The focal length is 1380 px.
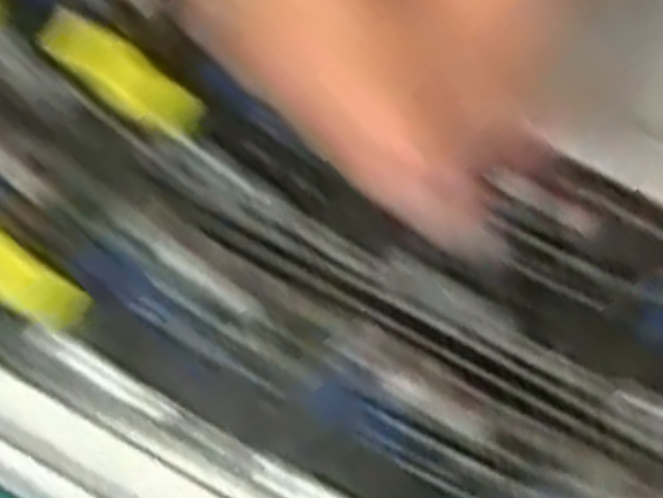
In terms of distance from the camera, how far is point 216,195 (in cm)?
28.7

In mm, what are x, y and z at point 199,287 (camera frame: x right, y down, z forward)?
(-27, 8, 286)

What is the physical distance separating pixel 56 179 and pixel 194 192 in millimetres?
31

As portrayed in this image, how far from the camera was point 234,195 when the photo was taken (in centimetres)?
28.6

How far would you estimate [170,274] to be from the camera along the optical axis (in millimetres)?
287

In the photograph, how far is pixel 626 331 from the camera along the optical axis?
10.75 inches

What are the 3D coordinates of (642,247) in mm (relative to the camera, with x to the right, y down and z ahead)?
(62, 0, 275)

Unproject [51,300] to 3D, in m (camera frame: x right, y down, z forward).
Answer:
(-0.056, 0.010, 0.282)

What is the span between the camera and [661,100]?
0.904 ft

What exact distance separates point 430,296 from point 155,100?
70 millimetres

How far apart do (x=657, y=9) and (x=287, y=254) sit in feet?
0.29

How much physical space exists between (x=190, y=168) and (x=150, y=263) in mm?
21

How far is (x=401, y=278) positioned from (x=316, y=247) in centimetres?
1.9

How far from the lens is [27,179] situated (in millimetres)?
295

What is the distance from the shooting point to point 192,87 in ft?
0.96

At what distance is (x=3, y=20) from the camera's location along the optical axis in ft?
0.96

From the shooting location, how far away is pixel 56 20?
0.29 metres
